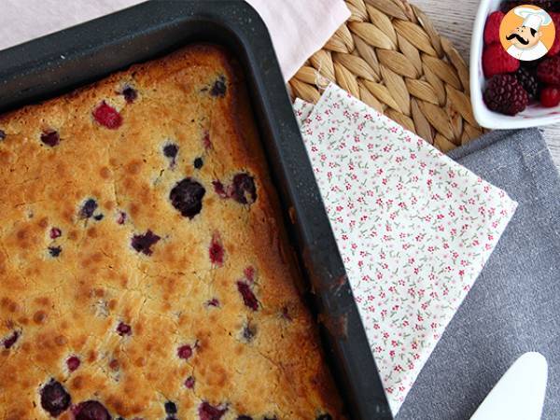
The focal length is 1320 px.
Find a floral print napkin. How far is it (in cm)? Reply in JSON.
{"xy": [400, 228], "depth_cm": 79.4}
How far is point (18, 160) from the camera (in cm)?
70.1
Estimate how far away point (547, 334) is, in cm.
81.3
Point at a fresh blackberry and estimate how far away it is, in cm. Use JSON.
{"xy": [505, 95], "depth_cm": 80.6}
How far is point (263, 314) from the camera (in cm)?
70.6
